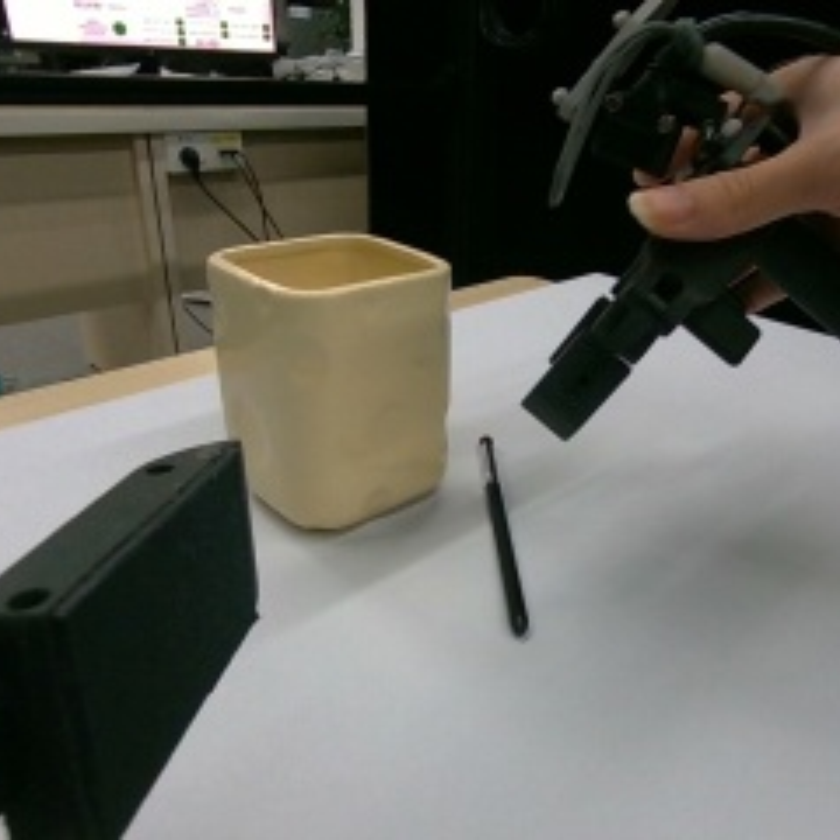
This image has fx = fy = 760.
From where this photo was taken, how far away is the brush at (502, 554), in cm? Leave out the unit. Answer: 32
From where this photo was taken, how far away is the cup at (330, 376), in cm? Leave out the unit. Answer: 29
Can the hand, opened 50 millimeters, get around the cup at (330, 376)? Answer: Nope.
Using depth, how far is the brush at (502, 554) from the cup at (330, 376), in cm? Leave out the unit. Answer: 10
